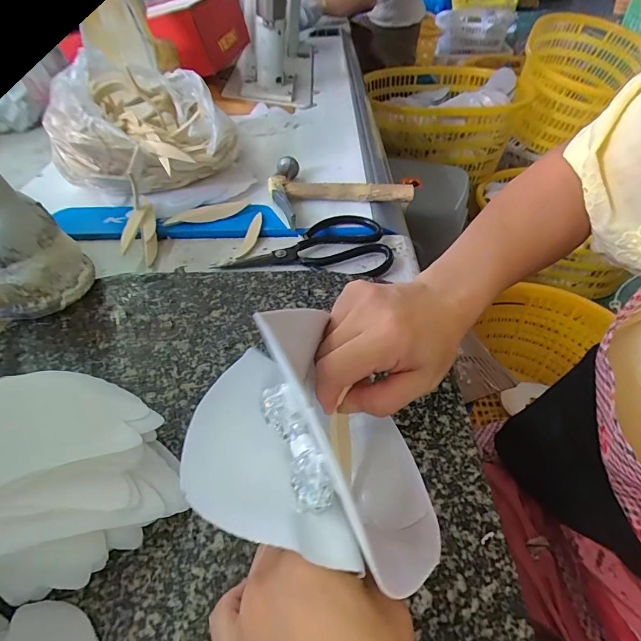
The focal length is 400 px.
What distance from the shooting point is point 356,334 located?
21.9 centimetres

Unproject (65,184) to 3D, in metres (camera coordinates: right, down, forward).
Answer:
(-0.336, -0.180, 0.534)

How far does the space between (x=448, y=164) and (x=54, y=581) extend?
1420 mm

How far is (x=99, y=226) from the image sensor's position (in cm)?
48.7

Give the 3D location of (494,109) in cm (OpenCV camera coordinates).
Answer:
(53.0, -64.3, 123.3)

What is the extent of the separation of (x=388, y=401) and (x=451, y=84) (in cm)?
161.4

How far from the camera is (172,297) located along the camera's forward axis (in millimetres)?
377

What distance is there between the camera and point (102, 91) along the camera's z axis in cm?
55.8

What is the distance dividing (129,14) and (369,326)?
0.679 metres

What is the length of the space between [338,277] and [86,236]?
1.031 ft

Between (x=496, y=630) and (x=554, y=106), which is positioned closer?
(x=496, y=630)

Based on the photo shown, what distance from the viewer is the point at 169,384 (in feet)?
1.009

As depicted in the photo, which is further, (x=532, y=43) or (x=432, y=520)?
(x=532, y=43)

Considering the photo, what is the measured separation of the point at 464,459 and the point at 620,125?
24.0cm

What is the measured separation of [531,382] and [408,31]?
4.423 feet

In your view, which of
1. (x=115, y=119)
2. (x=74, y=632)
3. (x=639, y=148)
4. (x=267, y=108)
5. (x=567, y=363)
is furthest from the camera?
(x=567, y=363)

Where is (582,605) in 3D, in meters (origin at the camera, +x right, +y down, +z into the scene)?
(0.185, 0.202, 0.286)

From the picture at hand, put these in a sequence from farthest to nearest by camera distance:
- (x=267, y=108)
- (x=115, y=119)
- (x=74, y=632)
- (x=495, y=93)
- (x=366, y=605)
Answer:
(x=495, y=93), (x=267, y=108), (x=115, y=119), (x=74, y=632), (x=366, y=605)

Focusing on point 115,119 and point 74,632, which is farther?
point 115,119

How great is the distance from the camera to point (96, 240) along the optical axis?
47.7 cm

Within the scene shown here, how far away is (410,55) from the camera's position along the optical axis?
5.106 ft

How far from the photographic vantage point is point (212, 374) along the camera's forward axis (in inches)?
12.36

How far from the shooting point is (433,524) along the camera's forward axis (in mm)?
201
